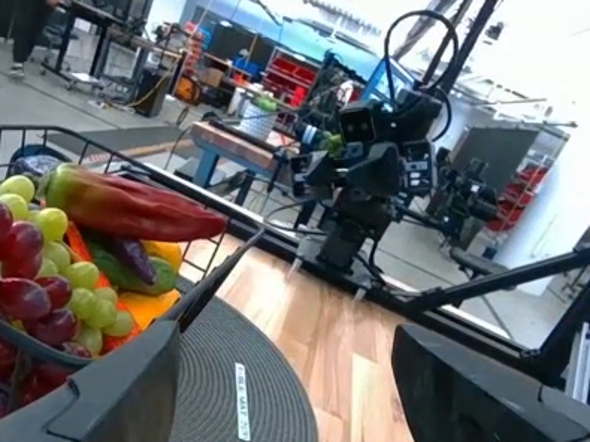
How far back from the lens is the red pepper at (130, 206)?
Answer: 0.337 m.
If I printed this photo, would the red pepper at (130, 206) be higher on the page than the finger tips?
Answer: Yes.
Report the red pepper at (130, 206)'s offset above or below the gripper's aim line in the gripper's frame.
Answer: Down 0.023 m.
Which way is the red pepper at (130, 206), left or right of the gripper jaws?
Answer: Left.
